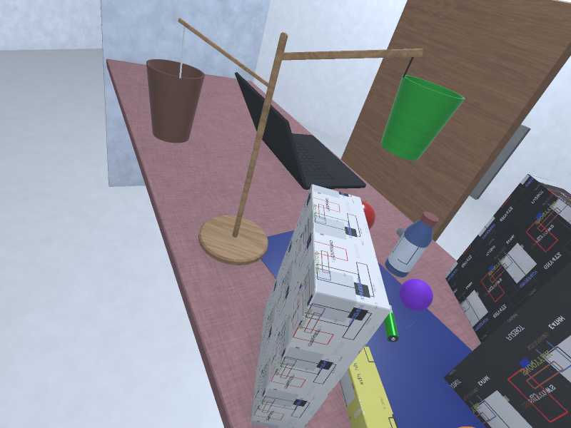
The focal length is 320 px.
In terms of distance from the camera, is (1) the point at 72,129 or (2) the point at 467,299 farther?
(1) the point at 72,129

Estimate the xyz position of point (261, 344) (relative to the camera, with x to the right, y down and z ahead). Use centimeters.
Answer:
(-3.2, 17.7, 43.0)

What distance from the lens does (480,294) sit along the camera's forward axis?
59.0 cm

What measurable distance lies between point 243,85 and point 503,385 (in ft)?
2.76

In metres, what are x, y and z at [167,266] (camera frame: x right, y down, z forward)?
(-0.474, 0.210, 1.273)

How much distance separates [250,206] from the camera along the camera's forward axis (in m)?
0.71

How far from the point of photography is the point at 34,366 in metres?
0.87

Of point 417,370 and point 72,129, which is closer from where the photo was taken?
point 417,370

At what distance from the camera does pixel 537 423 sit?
386 millimetres

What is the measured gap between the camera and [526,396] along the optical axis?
0.39 m

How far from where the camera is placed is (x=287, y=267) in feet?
1.25

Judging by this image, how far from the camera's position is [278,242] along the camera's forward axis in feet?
2.08

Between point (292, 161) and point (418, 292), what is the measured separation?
41.9 cm

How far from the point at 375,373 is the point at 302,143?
78.3cm

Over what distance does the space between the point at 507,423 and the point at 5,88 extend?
2.90 m

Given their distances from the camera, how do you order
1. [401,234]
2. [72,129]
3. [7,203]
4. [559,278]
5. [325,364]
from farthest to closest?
[72,129]
[7,203]
[401,234]
[559,278]
[325,364]

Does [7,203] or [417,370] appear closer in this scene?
[417,370]

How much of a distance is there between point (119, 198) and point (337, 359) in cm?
150.9

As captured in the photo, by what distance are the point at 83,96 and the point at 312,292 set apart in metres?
2.68

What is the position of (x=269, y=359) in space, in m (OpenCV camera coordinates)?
(-0.017, 0.158, 0.343)

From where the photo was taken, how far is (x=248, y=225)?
0.63 meters

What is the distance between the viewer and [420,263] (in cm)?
71.3

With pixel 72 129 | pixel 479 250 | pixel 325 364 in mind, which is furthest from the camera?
pixel 72 129
